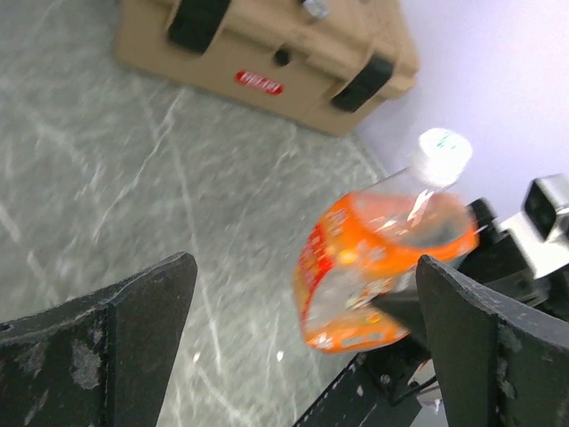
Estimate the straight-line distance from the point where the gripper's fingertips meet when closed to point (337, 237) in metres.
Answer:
0.10

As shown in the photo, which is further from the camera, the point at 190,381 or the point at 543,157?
the point at 543,157

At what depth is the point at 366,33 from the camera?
1.776ft

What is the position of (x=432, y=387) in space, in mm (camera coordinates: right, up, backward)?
(229, -269, -570)

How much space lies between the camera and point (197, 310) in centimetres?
46.4

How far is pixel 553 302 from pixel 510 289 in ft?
0.26

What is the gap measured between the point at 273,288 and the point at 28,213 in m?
0.29

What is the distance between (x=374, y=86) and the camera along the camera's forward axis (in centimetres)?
58.4

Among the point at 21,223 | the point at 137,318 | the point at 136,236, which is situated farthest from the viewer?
the point at 136,236

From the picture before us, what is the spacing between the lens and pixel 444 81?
688 mm

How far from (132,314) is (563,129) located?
70.7 cm

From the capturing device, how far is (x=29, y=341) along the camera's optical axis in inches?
2.82

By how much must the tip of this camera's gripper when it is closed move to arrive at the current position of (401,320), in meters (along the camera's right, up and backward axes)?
(0.084, -0.065, -0.143)

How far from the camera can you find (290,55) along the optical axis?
54.7 centimetres

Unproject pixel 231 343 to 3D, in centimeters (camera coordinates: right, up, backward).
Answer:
(-6.2, -15.6, -46.6)

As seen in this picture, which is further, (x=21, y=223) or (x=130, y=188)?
(x=130, y=188)

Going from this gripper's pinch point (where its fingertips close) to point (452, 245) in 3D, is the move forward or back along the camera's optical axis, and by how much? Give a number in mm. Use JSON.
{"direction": "forward", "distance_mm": 86}

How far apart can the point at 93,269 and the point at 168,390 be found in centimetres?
15.2

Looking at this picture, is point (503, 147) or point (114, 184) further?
point (503, 147)

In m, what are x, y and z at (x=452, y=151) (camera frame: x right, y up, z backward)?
(0.092, 0.034, -0.204)

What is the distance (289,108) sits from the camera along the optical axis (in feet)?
2.16

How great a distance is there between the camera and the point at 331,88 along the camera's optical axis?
604 millimetres

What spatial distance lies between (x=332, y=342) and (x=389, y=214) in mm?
127

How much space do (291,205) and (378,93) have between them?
22.5 centimetres

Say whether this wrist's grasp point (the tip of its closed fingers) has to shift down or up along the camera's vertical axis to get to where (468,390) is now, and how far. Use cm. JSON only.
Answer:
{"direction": "down", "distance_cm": 2.6}

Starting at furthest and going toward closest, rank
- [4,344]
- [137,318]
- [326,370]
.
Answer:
[326,370] → [137,318] → [4,344]

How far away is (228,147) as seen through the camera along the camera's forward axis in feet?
1.97
